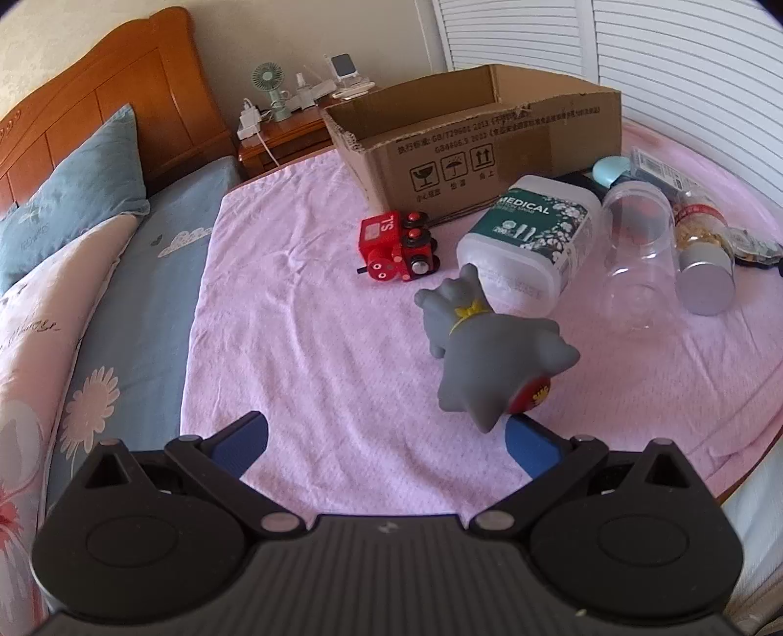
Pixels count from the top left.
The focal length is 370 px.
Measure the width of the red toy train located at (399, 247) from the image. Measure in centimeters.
5.0 centimeters
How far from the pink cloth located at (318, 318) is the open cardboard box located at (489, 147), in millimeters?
176 millimeters
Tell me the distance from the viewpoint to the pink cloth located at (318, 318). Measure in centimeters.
24.0 centimeters
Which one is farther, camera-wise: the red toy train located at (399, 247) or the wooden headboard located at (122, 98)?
The wooden headboard
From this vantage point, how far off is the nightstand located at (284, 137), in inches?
33.1 inches
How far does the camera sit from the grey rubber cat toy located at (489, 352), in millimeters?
133 millimeters
